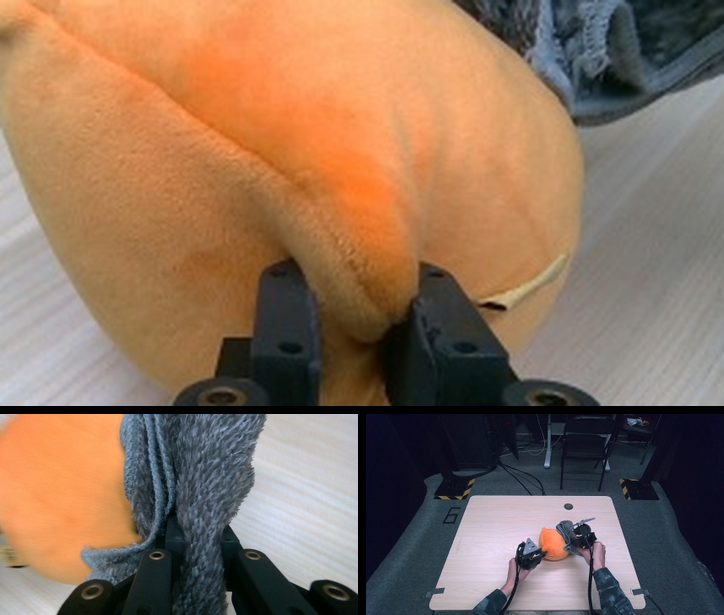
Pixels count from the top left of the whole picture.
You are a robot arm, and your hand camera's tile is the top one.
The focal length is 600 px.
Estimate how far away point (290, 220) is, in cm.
9.7
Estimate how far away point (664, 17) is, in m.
0.151
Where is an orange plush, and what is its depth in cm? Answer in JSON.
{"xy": [267, 157], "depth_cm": 10.3}
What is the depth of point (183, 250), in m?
0.112
